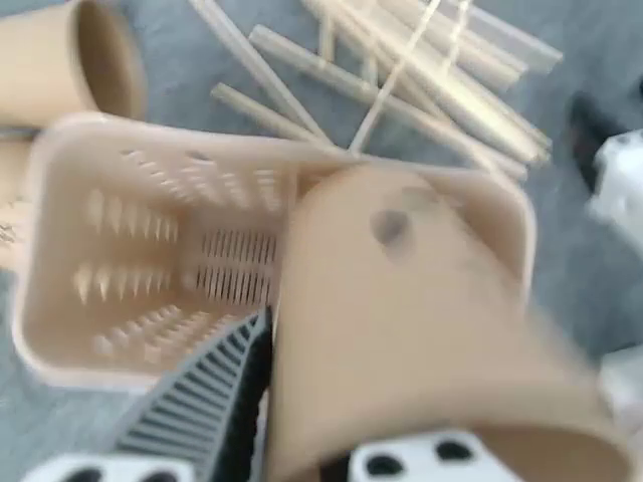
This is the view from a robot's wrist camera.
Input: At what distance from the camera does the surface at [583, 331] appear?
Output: 304 millimetres
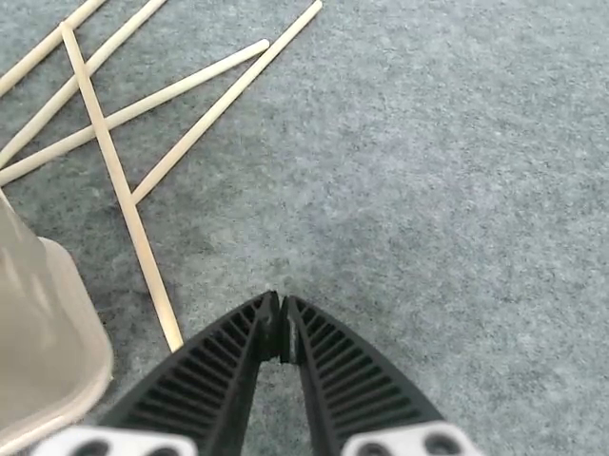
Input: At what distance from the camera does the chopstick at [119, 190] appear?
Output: 190 millimetres
